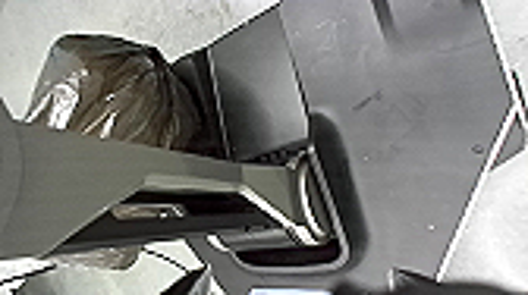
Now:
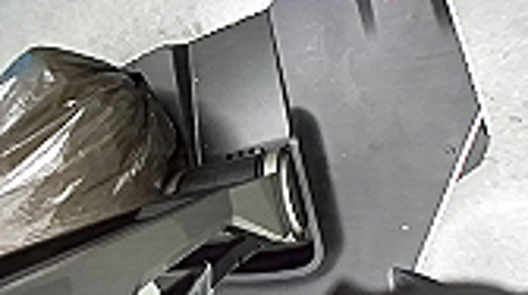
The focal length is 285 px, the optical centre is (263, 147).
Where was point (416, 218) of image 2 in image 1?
[443, 218]
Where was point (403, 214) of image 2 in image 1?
[429, 215]
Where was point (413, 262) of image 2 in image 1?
[440, 258]
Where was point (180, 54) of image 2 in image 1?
[201, 60]
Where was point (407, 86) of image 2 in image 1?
[429, 83]
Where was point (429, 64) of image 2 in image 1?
[454, 57]
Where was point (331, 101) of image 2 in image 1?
[349, 104]
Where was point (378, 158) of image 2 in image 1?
[401, 160]
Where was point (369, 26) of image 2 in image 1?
[385, 19]
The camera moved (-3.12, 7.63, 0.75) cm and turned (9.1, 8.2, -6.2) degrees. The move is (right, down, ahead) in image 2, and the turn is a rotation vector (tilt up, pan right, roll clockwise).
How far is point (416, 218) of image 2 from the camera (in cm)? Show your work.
Match in image 1: (443, 218)
Lens distortion: small
With the camera's turn undone = (443, 218) rotated by (-9.1, -8.2, 6.2) degrees = (388, 278)
Parallax in y = 278 - 218 = 60 px
Pixels from centre = 278 - 147 = 131 px
Depth = (focal length × move down - pixels from centre × move ahead) / parallax = (285 × 7.63 - 131 × 0.75) / 60 = (2174.55 - 98.25) / 60 = 2076.3 / 60 = 34.6 cm
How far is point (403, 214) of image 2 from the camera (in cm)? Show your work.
Match in image 1: (429, 215)
Lens distortion: small
With the camera's turn undone = (429, 215) rotated by (-9.1, -8.2, 6.2) degrees = (375, 274)
Parallax in y = 274 - 214 = 60 px
Pixels from centre = 274 - 147 = 127 px
Depth = (focal length × move down - pixels from centre × move ahead) / parallax = (285 × 7.63 - 127 × 0.75) / 60 = (2174.55 - 95.25) / 60 = 2079.3 / 60 = 34.7 cm
